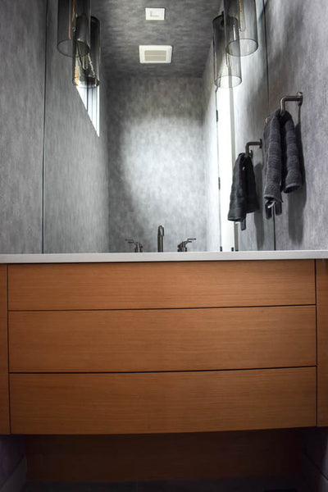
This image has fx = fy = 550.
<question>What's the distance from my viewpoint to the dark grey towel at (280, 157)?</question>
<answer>2.05 m</answer>
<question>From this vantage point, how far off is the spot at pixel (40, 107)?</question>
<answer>2.25 m</answer>
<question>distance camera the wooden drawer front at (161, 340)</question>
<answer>1.78 m</answer>
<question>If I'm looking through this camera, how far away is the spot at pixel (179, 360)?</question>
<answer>1.78 m</answer>
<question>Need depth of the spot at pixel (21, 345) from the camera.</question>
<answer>1.77 m</answer>
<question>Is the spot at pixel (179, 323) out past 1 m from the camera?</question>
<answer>yes</answer>
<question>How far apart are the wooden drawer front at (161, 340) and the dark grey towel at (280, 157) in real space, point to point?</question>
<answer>0.81 m</answer>
